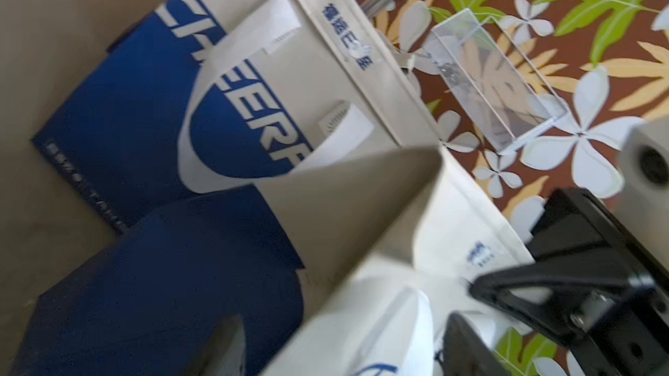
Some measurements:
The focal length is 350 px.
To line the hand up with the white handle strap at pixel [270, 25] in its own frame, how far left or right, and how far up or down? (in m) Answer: Shift 0.051m left and 0.046m up.
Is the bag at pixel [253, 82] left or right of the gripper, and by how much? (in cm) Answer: Best guess: 7.1cm left.
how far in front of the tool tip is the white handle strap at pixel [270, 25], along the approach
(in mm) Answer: I'd say 177mm.
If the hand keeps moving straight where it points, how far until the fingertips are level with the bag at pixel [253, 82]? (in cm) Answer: Approx. 19.1cm.
